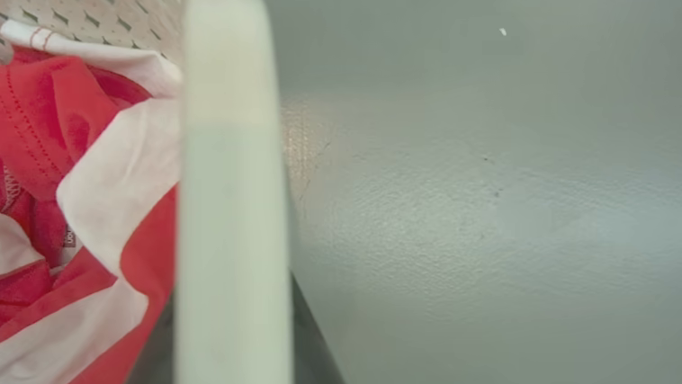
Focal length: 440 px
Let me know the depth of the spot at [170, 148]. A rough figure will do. 5 in.
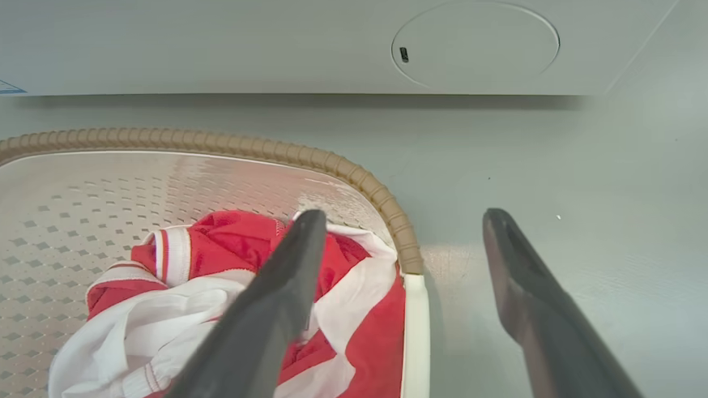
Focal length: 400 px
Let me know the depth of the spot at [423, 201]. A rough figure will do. 12 in.
